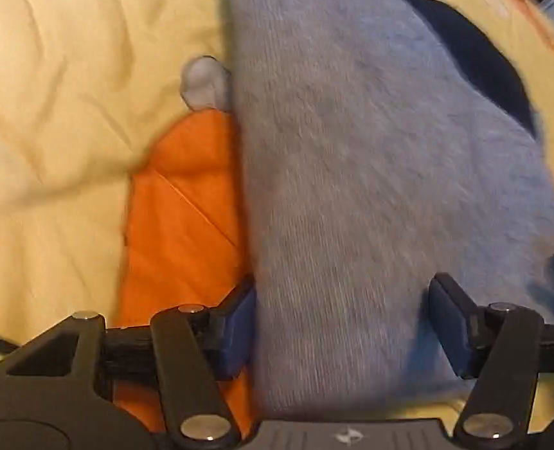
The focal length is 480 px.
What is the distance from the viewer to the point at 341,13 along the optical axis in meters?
0.202

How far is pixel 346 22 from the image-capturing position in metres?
0.199

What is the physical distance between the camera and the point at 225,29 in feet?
0.708

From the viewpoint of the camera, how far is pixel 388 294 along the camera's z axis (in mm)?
145

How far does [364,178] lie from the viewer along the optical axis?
0.548 ft

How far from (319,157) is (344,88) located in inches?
1.33

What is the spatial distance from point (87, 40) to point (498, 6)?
57.0 cm

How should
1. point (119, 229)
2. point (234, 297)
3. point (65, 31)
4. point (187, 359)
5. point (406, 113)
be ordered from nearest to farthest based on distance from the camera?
point (187, 359) → point (234, 297) → point (119, 229) → point (65, 31) → point (406, 113)

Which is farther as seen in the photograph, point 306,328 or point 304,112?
point 304,112

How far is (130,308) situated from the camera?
0.439 feet

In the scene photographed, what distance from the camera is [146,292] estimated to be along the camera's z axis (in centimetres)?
13.9

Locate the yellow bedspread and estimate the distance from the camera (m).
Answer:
(2, 32), 0.151 m

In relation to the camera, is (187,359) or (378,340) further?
(378,340)

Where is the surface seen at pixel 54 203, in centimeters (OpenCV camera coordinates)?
(-7.0, -0.5, 14.1)

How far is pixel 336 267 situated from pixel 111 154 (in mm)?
84

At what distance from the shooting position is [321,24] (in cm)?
18.7

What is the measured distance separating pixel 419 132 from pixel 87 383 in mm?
167

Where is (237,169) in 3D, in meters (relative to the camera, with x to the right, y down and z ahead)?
(-0.015, -0.020, 0.177)
